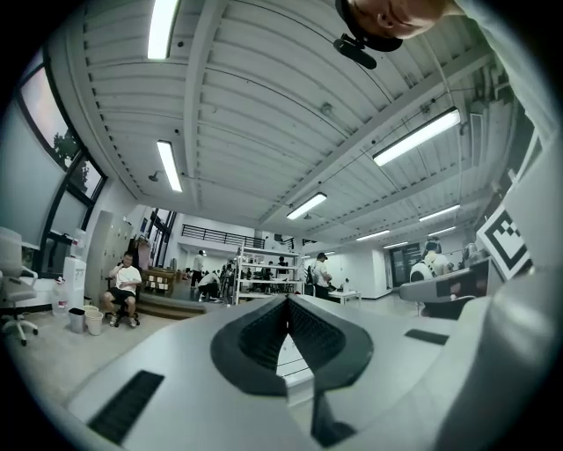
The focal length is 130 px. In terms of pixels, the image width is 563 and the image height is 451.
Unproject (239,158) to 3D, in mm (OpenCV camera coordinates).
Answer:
(-698, -1122, 1899)

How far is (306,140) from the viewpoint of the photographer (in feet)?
5.206

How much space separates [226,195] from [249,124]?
1.888m

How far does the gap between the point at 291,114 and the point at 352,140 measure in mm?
820

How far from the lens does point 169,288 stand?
300.6 cm

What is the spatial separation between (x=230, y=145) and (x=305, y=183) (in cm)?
135.8

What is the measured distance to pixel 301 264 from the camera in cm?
417.2

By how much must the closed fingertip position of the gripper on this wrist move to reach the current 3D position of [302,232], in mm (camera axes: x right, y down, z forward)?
(671, 66, 4766)

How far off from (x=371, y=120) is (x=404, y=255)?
582.1 centimetres

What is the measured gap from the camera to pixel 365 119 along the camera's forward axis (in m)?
1.176

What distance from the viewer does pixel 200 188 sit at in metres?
2.606

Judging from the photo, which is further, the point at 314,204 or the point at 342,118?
the point at 314,204

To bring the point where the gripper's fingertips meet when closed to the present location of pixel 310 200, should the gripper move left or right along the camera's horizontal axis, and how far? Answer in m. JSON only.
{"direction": "right", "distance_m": 0.485}

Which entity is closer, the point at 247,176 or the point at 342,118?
the point at 342,118

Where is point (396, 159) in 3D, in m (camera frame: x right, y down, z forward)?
(1.820, -1.120, 1.623)

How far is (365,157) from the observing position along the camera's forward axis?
171.8 cm

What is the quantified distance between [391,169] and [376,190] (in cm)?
66.0

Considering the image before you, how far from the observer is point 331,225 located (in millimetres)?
4124

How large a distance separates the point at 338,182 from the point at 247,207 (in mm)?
2312

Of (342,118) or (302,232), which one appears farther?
(302,232)

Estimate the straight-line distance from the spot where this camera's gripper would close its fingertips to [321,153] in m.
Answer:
2.110

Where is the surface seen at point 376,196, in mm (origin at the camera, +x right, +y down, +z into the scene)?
(2139, -738, 2648)

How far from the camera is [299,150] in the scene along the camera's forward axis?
1745 millimetres

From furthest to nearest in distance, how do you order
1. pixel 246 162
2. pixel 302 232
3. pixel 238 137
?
pixel 302 232
pixel 246 162
pixel 238 137

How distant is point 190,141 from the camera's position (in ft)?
4.346

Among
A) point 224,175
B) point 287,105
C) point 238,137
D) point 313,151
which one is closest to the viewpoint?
point 287,105

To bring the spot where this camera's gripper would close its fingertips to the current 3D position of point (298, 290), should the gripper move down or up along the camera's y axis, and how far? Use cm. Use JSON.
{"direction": "down", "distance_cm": 191.8}
